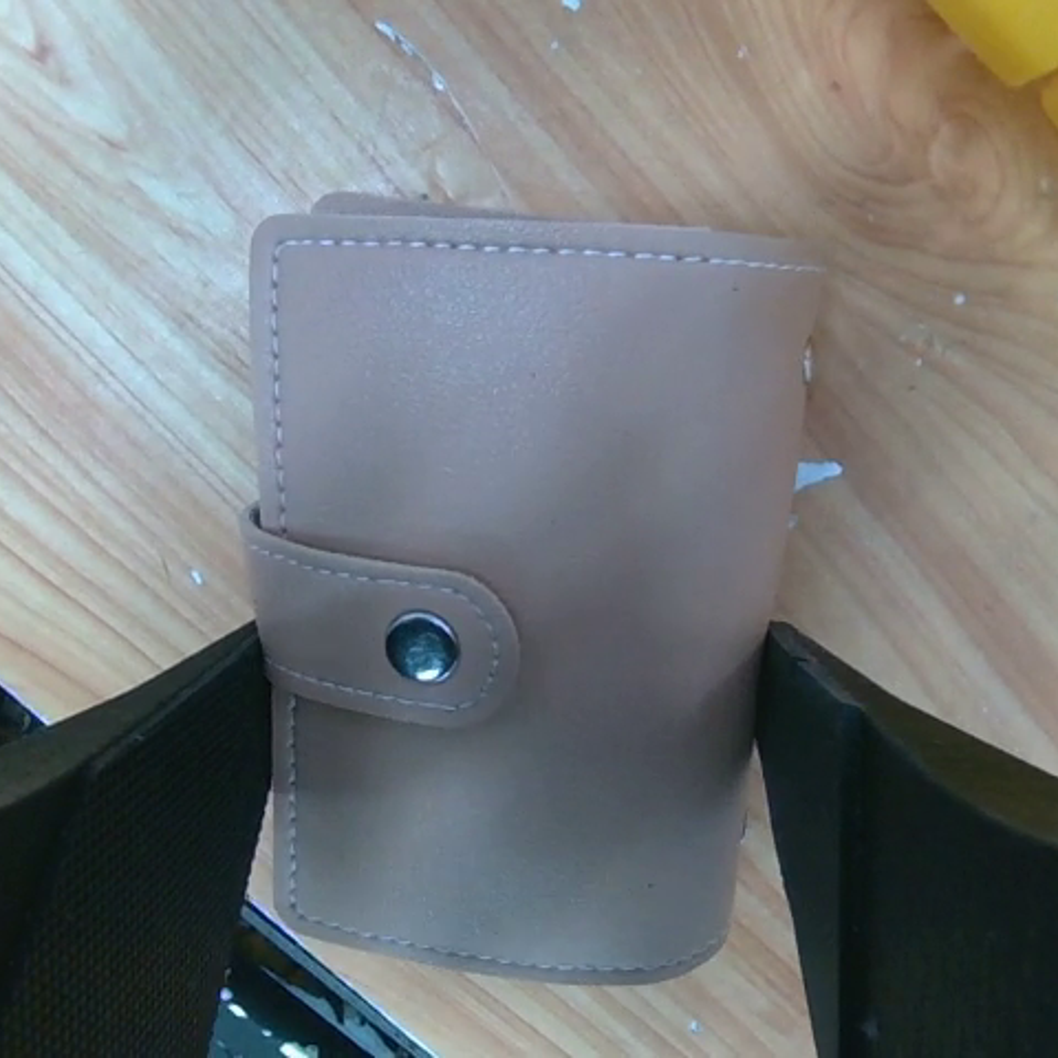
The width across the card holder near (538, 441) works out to 6.8 centimeters.
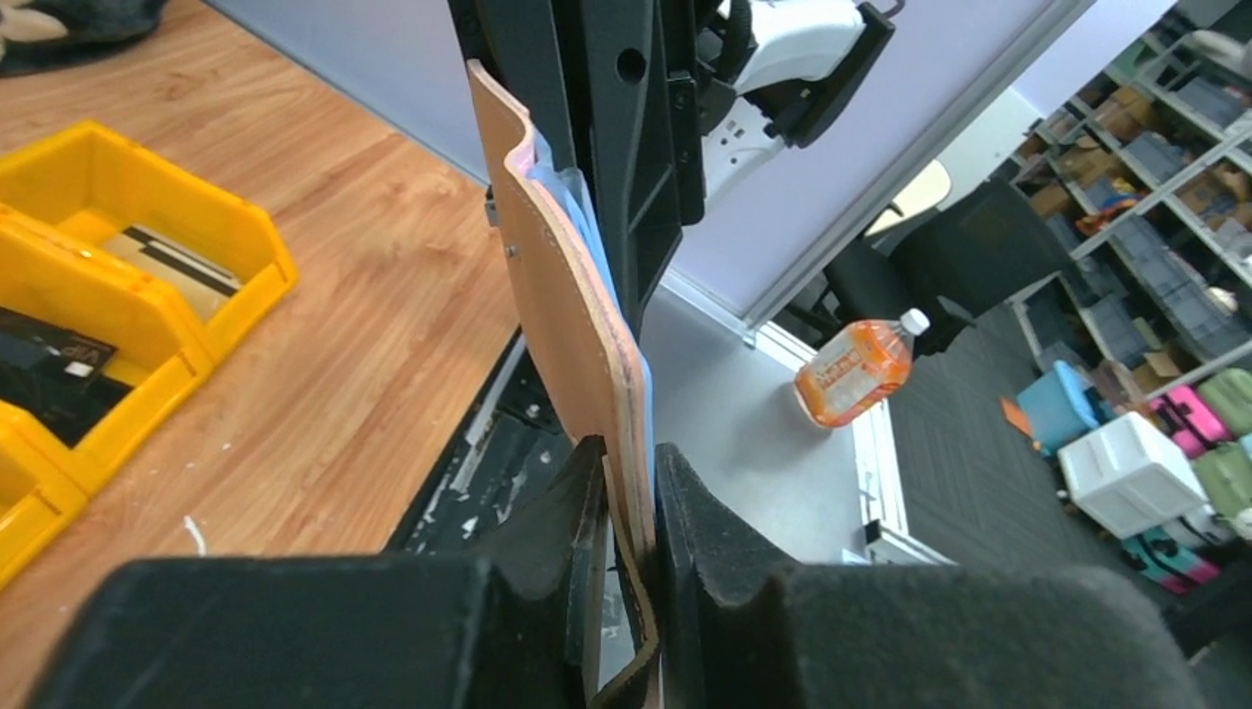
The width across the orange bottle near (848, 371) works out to 10.7 centimeters.
